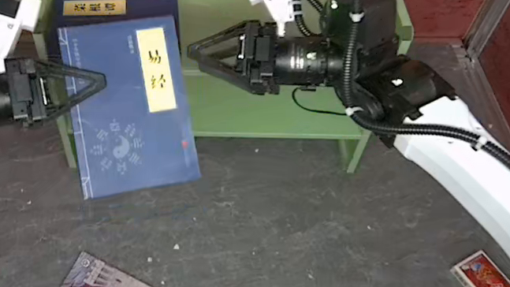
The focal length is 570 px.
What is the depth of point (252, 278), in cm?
90.6
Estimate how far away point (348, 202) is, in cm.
100.0
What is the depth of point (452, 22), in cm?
124.4
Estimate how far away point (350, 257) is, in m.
0.932
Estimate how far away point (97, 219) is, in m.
0.968
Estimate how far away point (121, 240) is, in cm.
94.2
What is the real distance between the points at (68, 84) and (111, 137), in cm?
7.3
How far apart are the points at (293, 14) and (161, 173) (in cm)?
24.2
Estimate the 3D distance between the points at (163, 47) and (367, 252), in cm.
54.4
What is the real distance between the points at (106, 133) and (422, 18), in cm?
88.5
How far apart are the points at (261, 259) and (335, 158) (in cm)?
24.8
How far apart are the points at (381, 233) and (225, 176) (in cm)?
28.0
